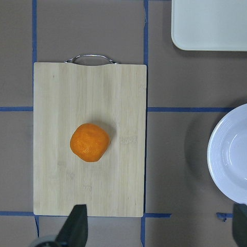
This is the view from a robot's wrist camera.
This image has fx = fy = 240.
The depth of the spot at pixel (67, 204) is 53.0 cm.
The direct distance between the spot at pixel (184, 184) and the orange at (89, 141) works out to 23.6 cm.
Of the spot at pixel (47, 118) and the orange at (89, 141), the one in front from the camera's view is the orange at (89, 141).
The depth at the spot at pixel (152, 59) is 51.1 cm.
The spot at pixel (176, 35) appears at a camera distance of 50.1 cm.
The distance separating the spot at pixel (21, 238) and the spot at pixel (47, 118) is roughly 28.1 cm.
Relative to the camera, the spot at pixel (184, 184) sits at a depth of 52.6 cm.
Judging by eye, the spot at pixel (21, 238) is 55.3 cm from the camera.
